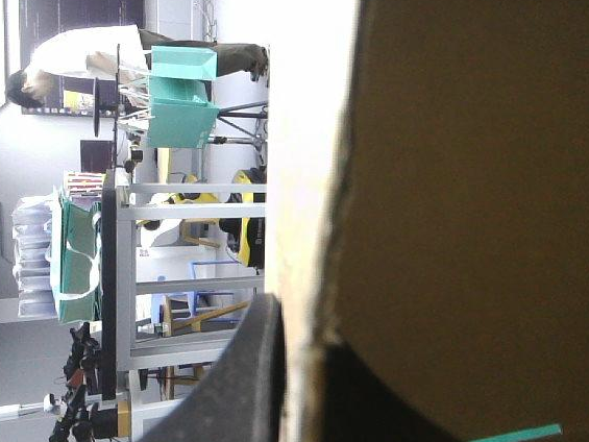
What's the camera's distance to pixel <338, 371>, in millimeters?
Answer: 83 mm
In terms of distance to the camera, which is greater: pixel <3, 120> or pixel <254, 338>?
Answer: pixel <3, 120>
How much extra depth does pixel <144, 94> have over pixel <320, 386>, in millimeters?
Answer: 2957 mm
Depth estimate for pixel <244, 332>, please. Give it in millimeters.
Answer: 96 mm
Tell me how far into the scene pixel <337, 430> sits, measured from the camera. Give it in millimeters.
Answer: 67 mm
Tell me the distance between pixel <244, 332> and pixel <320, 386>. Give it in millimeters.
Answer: 22 mm
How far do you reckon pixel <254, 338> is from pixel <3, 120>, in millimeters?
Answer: 6736 mm
